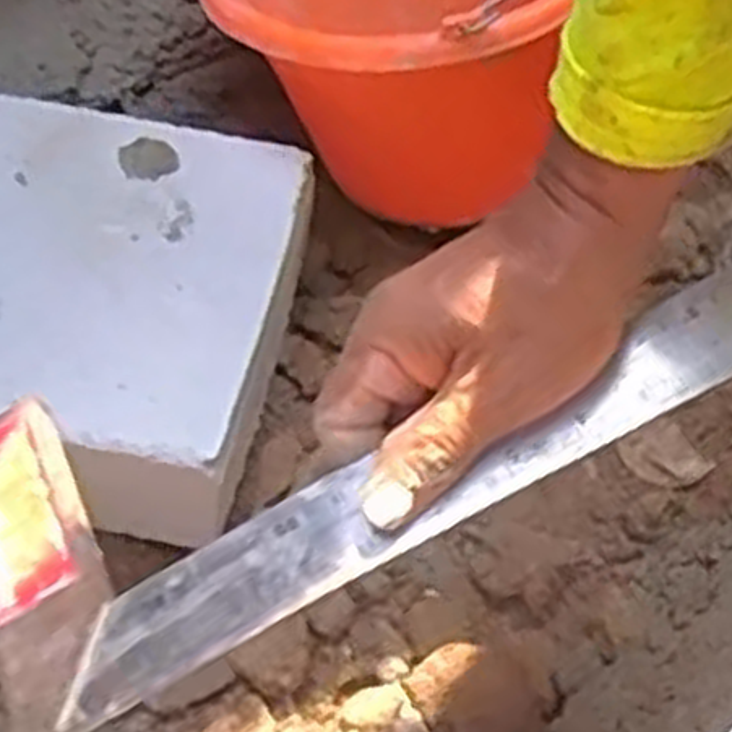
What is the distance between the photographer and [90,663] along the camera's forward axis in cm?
41.3

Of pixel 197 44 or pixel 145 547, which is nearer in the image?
pixel 145 547

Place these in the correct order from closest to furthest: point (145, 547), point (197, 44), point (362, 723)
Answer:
point (362, 723) < point (145, 547) < point (197, 44)

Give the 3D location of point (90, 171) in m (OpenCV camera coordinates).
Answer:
(-0.144, -0.102, 0.671)

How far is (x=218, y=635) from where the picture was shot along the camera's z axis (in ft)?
1.323

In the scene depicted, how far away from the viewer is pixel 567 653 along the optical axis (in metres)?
0.635

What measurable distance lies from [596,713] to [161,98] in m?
0.468

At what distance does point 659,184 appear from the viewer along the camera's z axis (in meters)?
0.381

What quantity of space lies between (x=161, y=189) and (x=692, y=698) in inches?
14.53

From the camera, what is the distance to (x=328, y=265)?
76.8 centimetres

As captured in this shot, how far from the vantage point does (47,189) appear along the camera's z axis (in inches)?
26.21

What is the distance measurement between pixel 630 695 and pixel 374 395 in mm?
284

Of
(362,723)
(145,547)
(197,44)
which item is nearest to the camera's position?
(362,723)

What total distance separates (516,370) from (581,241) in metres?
0.045

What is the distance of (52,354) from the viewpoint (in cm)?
60.8

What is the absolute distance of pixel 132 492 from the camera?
667mm

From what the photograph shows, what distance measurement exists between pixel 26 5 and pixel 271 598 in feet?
1.701

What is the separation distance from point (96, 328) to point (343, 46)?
0.182m

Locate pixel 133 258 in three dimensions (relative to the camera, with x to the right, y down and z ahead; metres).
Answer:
(-0.116, -0.054, 0.640)

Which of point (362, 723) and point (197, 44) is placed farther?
point (197, 44)

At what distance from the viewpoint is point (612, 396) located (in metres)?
0.408

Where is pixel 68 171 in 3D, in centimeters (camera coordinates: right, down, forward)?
(-15.5, -10.2, 67.1)
